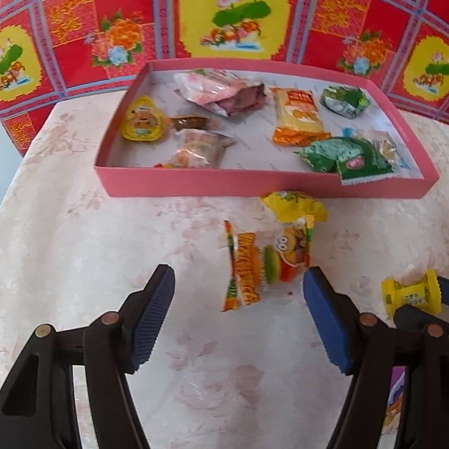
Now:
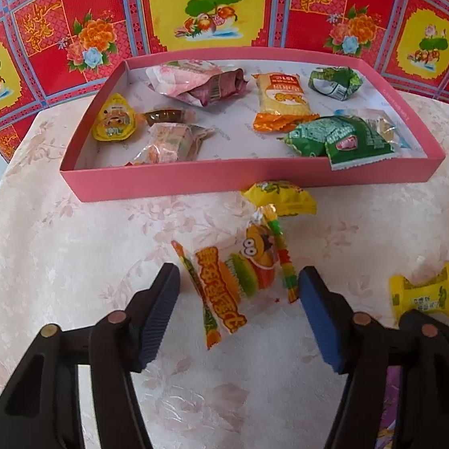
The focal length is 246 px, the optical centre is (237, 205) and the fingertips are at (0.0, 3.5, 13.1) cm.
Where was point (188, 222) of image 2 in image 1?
[214, 222]
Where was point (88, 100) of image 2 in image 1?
[112, 97]
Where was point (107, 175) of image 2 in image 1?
[140, 175]
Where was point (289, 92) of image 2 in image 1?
[305, 110]
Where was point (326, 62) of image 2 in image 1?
[337, 80]
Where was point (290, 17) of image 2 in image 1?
[309, 36]
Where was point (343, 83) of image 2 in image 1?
[352, 103]
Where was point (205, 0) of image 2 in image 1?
[232, 13]
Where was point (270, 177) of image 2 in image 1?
[288, 188]
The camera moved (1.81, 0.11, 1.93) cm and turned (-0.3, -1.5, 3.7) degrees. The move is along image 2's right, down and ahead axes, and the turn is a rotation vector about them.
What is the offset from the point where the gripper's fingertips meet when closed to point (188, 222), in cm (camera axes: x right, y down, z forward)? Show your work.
Same point in image 1: (214, 222)
Lens distortion: small
With the camera's turn undone = (214, 222) rotated by (0.3, 1.5, -3.7) degrees = (222, 222)
Disparity in x = 222 − 188 = 34 px
Pixels from centre = 222 − 237 = -15 px
Depth = (focal length × move right − pixels from centre × move ahead) ÷ disparity = (246 × 1.81 − (-15) × 1.93) ÷ 34 = (445.26 − (-28.95)) ÷ 34 = 474.21 ÷ 34 = 13.9 cm
Right of the camera = (x − centre x) × depth ÷ focal length = (188 − 237) × 13.9 ÷ 246 = -2.8 cm
Down from the camera = (y − centre y) × depth ÷ focal length = (222 − 205) × 13.9 ÷ 246 = 1.0 cm
Offset = (right, down, depth) − fingertips = (-2.8, 1.0, 13.9) − (0.0, 3.5, 13.1) = (-2.8, -2.5, 0.8) cm
Between the fingers? no
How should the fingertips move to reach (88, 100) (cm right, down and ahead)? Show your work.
Same point in image 1: (112, 97)
Lens distortion: too large to triangulate
Estimated depth ≈ 22.1 cm
Right of the camera ≈ -16.7 cm
Down from the camera ≈ -11.9 cm
Offset = (right, down, depth) − fingertips = (-16.7, -11.9, 22.1) − (0.0, 3.5, 13.1) = (-16.7, -15.4, 9.0) cm
Between the fingers? no
